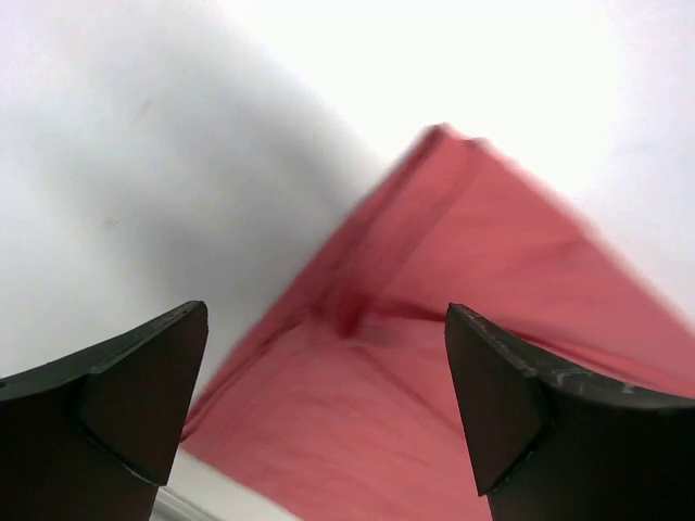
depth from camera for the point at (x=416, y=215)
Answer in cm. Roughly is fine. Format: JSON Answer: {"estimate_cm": 22}
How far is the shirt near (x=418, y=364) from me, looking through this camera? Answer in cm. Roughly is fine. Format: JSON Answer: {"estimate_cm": 25}
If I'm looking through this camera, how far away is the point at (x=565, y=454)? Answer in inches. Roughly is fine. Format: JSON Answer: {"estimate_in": 3}
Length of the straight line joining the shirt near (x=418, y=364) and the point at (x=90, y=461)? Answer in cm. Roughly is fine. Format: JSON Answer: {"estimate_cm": 19}
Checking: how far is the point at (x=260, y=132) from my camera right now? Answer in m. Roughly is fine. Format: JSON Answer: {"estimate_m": 0.21}
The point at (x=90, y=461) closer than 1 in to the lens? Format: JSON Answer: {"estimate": false}
